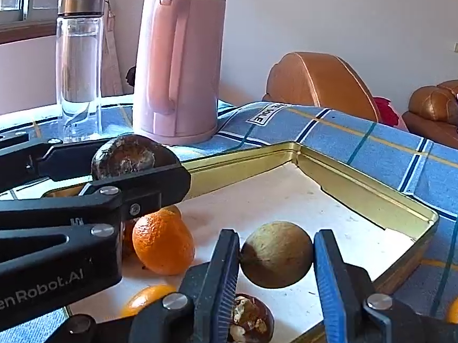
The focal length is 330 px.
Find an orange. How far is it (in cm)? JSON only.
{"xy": [164, 245], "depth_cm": 20.0}
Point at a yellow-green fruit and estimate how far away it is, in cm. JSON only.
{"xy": [276, 255], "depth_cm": 11.2}
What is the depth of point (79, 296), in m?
0.071
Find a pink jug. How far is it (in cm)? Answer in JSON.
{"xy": [179, 52], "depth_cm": 39.5}
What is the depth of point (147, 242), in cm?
19.8
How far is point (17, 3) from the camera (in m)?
1.168
